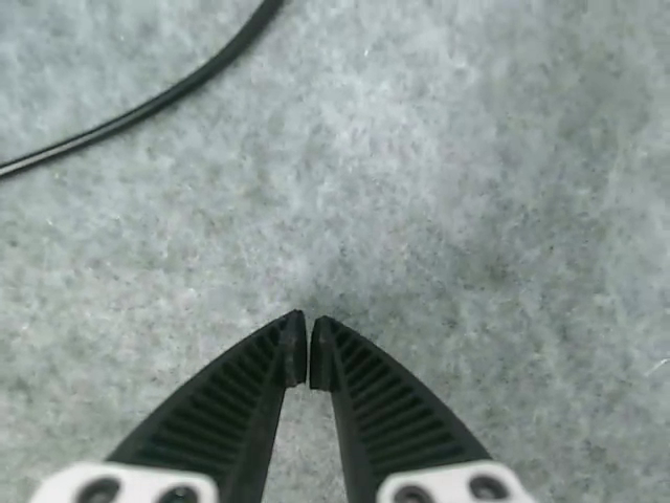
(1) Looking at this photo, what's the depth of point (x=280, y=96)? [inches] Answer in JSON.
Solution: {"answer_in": 4.5}
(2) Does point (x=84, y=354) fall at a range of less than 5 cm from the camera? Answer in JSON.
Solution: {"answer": false}
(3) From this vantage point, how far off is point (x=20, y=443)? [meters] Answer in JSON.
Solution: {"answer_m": 0.122}
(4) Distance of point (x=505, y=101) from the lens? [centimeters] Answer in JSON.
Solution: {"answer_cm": 12.3}
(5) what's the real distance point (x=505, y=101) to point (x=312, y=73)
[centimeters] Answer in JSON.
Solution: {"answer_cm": 5.0}
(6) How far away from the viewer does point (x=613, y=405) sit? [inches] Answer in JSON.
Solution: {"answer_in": 5.6}
